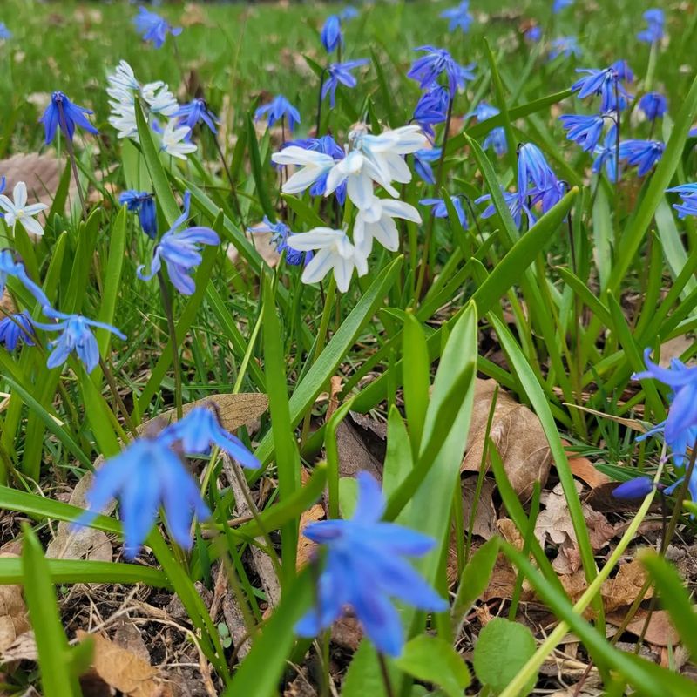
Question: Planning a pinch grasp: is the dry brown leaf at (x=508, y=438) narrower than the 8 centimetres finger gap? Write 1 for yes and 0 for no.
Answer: 1

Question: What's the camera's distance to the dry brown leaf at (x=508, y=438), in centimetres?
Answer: 33.5 centimetres

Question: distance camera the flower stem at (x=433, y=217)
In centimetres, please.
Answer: 38.1 centimetres

